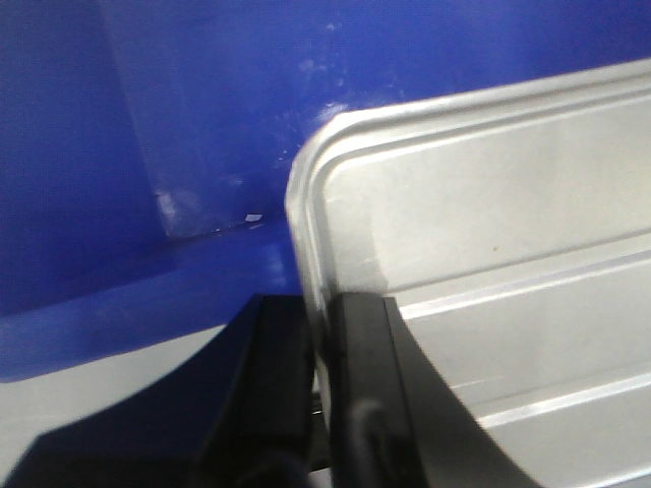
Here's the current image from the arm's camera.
tray visible? True or false?
True
I want to know how far the spot at pixel (190,173) is from the camera. [cm] Round it.
Roughly 30 cm
Say the depth of the spot at pixel (536,72). [cm] Round it.
Roughly 30 cm
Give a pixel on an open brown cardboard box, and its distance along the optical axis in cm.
This photo doesn't show any open brown cardboard box.
